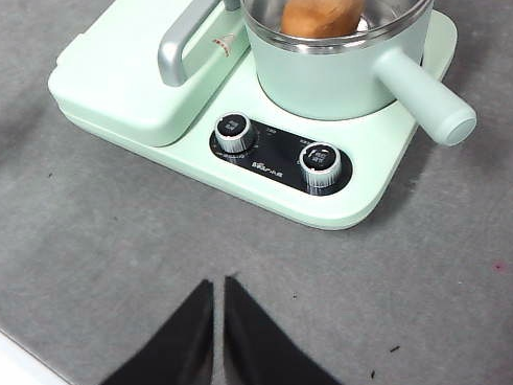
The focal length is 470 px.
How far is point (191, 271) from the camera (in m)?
0.432
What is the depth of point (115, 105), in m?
0.444
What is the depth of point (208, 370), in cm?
10.8
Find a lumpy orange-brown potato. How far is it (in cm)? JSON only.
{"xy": [325, 9], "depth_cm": 38.2}
